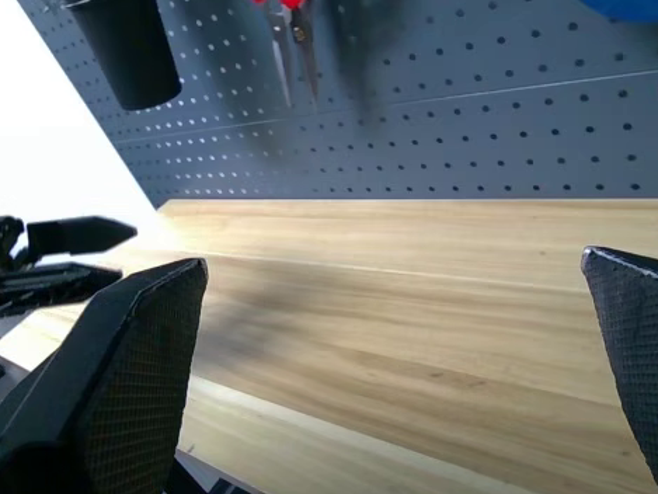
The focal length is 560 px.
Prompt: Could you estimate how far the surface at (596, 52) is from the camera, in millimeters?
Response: approx. 353 millimeters

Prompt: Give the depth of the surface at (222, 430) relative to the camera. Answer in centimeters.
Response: approx. 38.9 centimeters

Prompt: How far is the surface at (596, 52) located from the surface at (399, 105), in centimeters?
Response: approx. 16.8 centimeters

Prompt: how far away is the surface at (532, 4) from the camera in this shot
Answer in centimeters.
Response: approx. 35.4 centimeters

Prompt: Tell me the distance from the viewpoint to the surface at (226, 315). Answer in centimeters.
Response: approx. 50.2 centimeters

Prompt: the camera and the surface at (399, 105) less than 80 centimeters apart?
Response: yep

